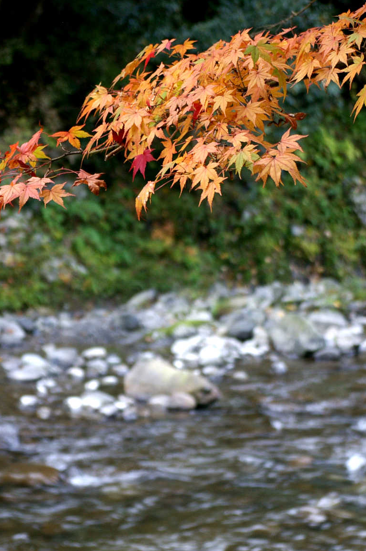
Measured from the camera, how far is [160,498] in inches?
261

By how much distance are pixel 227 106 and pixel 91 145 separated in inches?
19.8

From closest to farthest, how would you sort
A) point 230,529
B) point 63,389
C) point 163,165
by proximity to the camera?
1. point 163,165
2. point 230,529
3. point 63,389

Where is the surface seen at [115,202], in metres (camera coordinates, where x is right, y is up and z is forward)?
(-1.16, 1.26, 18.55)

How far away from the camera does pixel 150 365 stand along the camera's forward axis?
10.1m

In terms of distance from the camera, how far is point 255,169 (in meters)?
3.34

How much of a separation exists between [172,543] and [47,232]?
1139cm

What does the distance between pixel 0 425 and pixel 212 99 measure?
5495mm

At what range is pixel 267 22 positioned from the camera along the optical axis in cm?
1591

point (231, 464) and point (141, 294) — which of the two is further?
point (141, 294)

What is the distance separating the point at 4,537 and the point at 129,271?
1160 centimetres

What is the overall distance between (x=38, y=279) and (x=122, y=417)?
6900 millimetres

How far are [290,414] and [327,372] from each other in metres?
2.14

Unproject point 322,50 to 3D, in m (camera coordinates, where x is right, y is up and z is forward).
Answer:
(0.45, 0.73, 3.51)

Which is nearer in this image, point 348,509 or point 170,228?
point 348,509

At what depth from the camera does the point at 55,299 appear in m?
15.6

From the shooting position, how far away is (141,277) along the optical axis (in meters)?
17.3

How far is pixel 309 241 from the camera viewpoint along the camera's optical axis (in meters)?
19.7

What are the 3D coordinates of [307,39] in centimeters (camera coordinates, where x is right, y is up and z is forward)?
(41, 77, 352)

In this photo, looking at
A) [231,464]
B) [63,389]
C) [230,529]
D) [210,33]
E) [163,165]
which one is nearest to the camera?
[163,165]

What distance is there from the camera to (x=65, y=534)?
5.93m

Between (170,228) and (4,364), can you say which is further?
(170,228)

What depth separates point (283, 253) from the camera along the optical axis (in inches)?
759
